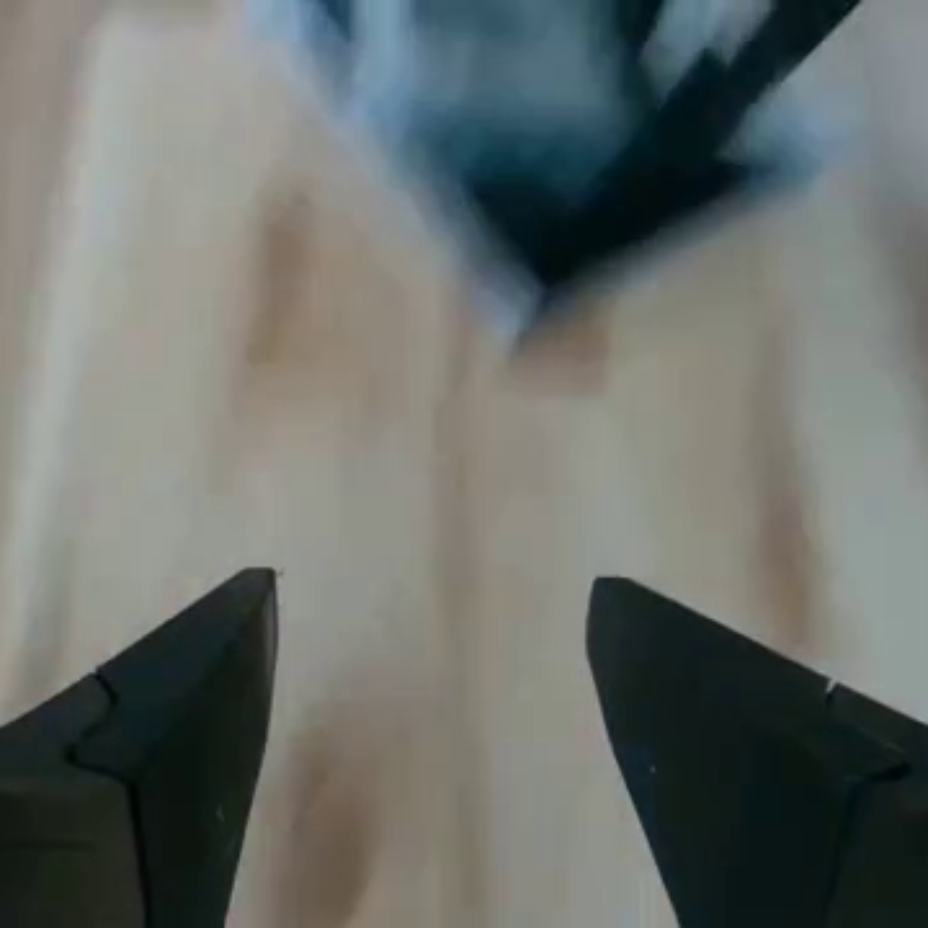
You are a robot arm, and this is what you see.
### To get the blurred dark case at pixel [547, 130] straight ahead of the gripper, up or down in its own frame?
Up

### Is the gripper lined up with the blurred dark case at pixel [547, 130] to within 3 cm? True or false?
False

